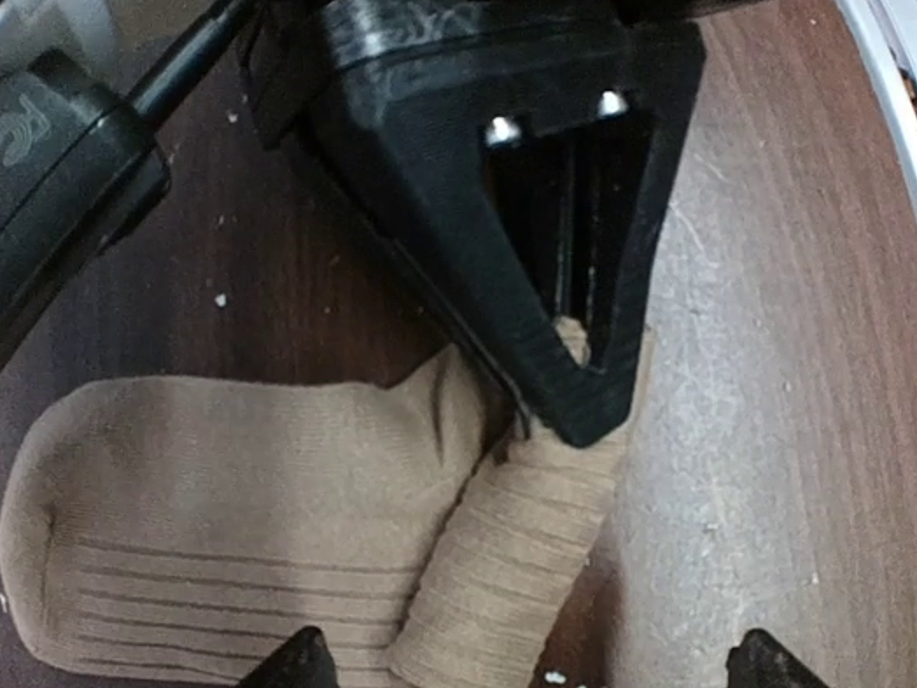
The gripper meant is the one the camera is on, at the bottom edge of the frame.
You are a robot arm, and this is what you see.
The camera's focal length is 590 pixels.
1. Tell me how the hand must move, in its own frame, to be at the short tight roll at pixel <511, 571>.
Left: 0.4cm, up: 0.5cm, forward: 1.9cm
